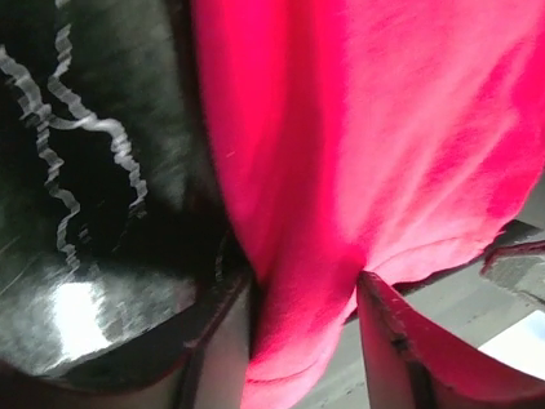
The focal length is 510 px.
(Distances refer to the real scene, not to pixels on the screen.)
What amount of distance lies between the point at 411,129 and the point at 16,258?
0.098 m

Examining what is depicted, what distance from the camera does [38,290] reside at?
112 mm

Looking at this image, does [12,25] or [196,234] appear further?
[196,234]

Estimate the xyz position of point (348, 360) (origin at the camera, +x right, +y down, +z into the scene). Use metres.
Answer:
(0.035, 0.073, 0.231)

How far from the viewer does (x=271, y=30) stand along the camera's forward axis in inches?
3.84

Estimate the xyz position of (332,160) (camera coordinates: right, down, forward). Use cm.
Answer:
(1.4, -1.0, 11.7)

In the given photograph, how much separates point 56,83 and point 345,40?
0.055 m

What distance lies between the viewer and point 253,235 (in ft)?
0.413

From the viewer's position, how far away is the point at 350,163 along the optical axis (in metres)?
0.121

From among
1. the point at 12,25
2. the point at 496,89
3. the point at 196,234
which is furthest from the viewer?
the point at 496,89

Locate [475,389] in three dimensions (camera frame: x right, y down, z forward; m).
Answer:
(0.027, 0.025, 0.064)

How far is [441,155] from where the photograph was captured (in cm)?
15.1

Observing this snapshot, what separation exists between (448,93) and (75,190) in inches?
3.82

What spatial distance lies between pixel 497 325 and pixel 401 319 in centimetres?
29.7

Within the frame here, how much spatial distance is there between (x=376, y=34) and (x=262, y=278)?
6.8 cm

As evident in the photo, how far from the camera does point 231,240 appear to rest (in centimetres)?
13.8

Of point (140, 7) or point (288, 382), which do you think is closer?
point (140, 7)

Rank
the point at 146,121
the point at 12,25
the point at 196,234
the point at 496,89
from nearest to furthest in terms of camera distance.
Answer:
the point at 12,25, the point at 146,121, the point at 196,234, the point at 496,89

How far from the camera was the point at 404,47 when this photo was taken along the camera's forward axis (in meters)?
0.116

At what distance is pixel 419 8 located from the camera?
112 millimetres

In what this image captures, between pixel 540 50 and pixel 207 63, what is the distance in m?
0.111

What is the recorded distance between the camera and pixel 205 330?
9.6 centimetres

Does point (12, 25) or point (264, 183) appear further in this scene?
point (264, 183)
